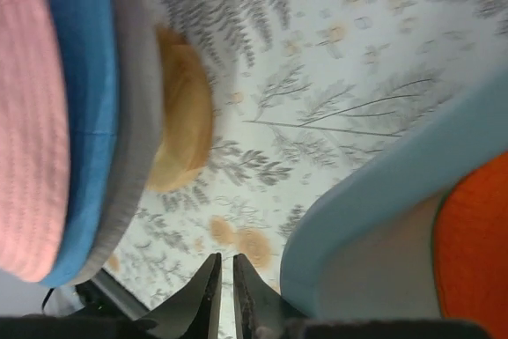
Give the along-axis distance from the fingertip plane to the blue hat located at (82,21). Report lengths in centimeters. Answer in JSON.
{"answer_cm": 12.4}
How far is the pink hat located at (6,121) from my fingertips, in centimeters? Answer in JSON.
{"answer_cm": 13.3}
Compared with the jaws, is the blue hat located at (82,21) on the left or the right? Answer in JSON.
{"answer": "left"}
